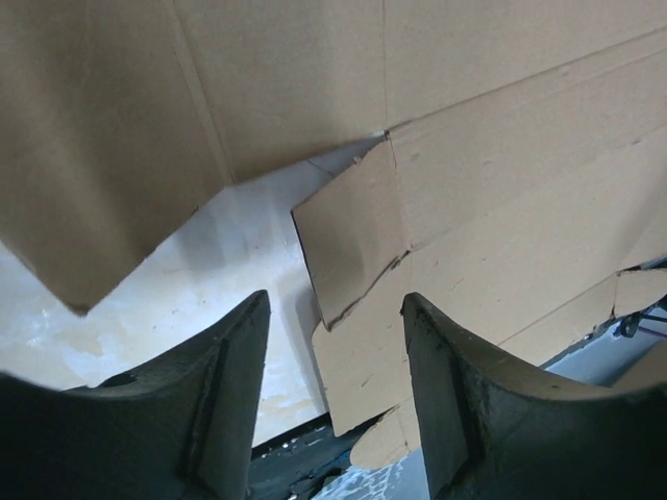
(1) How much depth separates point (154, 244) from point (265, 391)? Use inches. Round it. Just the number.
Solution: 4
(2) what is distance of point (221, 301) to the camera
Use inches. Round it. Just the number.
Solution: 7
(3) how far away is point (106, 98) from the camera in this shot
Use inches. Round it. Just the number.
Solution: 4
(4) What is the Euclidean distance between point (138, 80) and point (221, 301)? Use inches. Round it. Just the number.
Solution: 4
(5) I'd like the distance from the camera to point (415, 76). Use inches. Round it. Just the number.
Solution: 6
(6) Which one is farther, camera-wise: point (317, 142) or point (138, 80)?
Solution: point (317, 142)
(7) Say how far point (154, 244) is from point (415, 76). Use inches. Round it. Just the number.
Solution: 4
